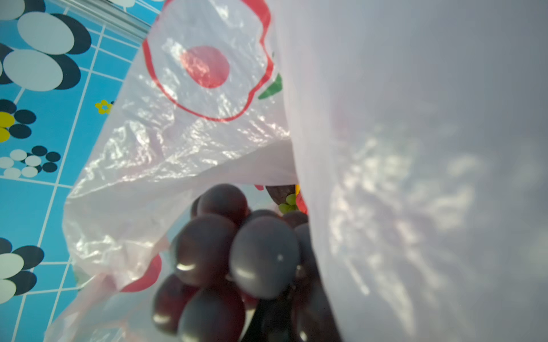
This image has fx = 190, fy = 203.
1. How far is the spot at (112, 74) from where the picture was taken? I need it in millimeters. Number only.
472
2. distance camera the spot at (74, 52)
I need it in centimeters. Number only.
43.5
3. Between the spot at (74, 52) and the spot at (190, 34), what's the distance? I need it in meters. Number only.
0.610
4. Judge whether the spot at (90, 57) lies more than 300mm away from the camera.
yes
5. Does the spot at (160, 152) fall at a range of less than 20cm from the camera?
yes
